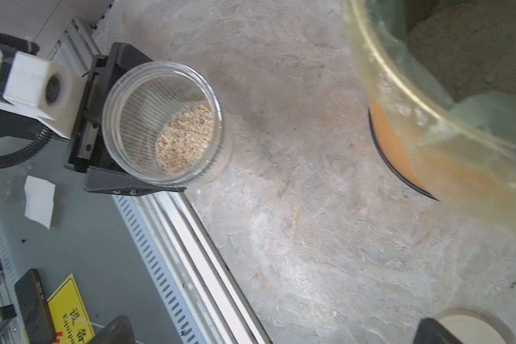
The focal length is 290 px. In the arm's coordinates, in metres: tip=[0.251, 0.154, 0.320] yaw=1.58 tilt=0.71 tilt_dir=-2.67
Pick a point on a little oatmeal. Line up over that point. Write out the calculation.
Little oatmeal: at (184, 137)
Where the gripper would land: (361, 242)
Gap right in the image ≈ -0.134 m
Gap up in the image ≈ 0.098 m
Image right, in the arm's axes = (cos(yaw), sin(yaw)) = (cos(1.58), sin(1.58)) = (-0.009, 1.000)
Image up, in the arm's axes = (-sin(yaw), cos(yaw)) = (-1.000, -0.009)
Move = gap right * image right + gap up * image up = -0.134 * (-0.009, 1.000) + 0.098 * (-1.000, -0.009) = (-0.097, -0.135) m
New position = tip + move = (0.251, 0.154) + (-0.097, -0.135) = (0.154, 0.019) m
Length of the move = sqrt((-0.097)^2 + (-0.135)^2) = 0.166 m
Lined up already (within 0.02 m)? 0.166 >= 0.02, so no
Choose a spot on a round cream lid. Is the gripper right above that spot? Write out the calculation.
Round cream lid: at (483, 343)
Where the gripper would land: (361, 242)
Gap right in the image ≈ 0.126 m
Gap up in the image ≈ -0.095 m
Image right, in the arm's axes = (cos(yaw), sin(yaw)) = (cos(1.58), sin(1.58)) = (-0.009, 1.000)
Image up, in the arm's axes = (-sin(yaw), cos(yaw)) = (-1.000, -0.009)
Move = gap right * image right + gap up * image up = 0.126 * (-0.009, 1.000) + (-0.095) * (-1.000, -0.009) = (0.094, 0.127) m
New position = tip + move = (0.251, 0.154) + (0.094, 0.127) = (0.345, 0.281) m
Length of the move = sqrt(0.094^2 + 0.127^2) = 0.158 m
Lined up (within 0.02 m)? 0.158 >= 0.02, so no
